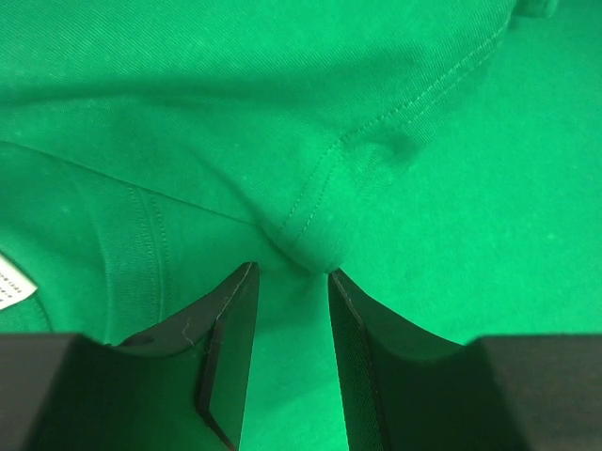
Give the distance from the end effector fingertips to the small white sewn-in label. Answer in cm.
10.4 cm
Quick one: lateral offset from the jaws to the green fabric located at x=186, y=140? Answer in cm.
3.7 cm left
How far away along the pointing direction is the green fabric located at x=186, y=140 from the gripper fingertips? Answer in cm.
2.7 cm
